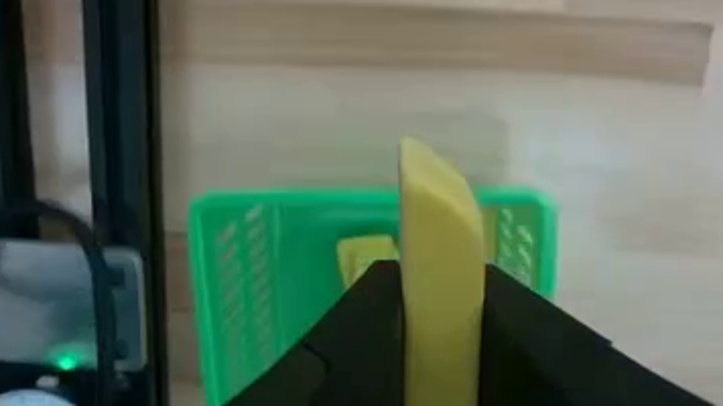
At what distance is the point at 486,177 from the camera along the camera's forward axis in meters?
0.255

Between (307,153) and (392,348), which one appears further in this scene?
(307,153)

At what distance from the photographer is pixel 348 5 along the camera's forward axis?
0.242 metres

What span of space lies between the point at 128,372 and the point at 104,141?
94 millimetres

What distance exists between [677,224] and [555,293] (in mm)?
54

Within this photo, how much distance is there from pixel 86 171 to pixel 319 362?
0.739 feet

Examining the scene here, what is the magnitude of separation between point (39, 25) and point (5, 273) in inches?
3.83

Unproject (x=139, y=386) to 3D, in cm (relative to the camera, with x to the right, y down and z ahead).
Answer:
(-9.0, 7.4, 27.0)

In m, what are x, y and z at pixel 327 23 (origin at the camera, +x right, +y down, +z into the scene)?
(-0.013, -0.068, 0.244)

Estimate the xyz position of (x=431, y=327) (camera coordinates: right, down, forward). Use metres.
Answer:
(0.010, 0.018, 0.094)

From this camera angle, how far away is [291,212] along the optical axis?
262 millimetres

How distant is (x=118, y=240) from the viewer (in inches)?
9.90

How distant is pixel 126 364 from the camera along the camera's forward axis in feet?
0.857

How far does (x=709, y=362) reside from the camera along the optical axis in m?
0.269

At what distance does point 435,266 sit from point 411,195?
0.42 inches

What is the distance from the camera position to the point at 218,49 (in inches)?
9.87

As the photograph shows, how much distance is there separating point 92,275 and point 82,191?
0.040 m

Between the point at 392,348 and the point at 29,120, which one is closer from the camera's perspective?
the point at 392,348

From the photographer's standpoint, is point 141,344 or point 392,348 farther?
point 141,344

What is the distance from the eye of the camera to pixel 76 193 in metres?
0.271

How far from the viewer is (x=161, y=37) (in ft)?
0.825
